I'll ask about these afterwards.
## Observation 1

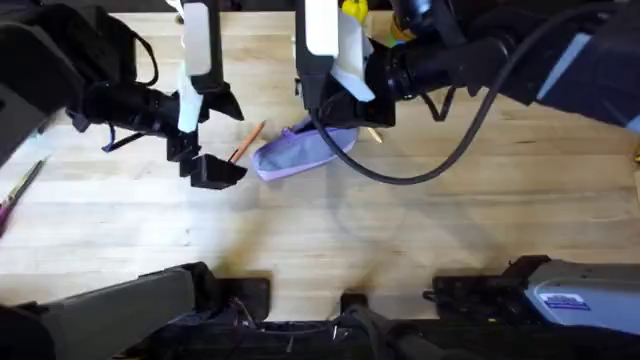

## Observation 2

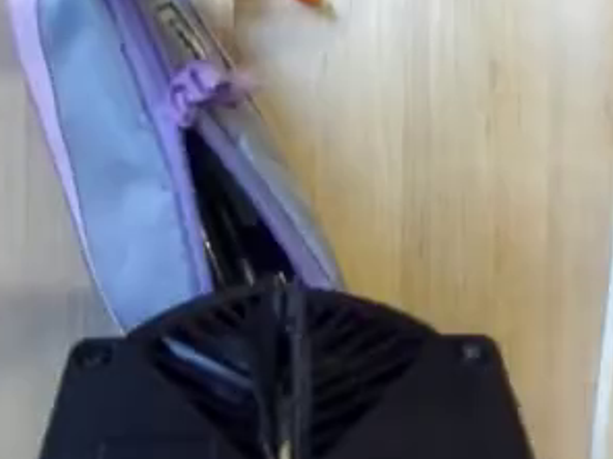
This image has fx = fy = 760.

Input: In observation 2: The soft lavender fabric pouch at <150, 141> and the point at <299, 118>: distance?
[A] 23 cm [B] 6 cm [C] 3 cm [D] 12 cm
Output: D
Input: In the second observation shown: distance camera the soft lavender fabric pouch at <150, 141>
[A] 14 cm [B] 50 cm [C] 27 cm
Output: C
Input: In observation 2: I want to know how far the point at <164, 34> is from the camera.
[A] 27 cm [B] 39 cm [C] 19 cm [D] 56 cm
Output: A
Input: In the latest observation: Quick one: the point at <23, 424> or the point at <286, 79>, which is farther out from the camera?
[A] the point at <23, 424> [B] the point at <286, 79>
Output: B
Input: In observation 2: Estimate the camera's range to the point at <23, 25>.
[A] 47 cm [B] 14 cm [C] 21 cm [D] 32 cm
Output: D
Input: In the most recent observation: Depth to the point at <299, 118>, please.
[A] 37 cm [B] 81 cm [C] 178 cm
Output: A
